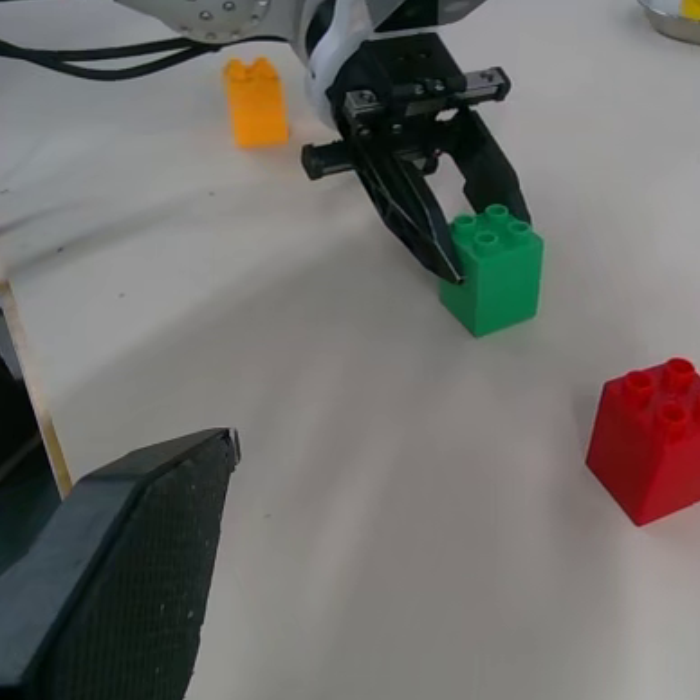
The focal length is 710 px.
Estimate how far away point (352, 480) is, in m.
0.24
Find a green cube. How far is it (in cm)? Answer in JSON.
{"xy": [500, 248], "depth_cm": 28.2}
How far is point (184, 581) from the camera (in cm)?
8.3
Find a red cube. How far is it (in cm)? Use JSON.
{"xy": [661, 421], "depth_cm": 20.6}
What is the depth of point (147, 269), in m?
0.33
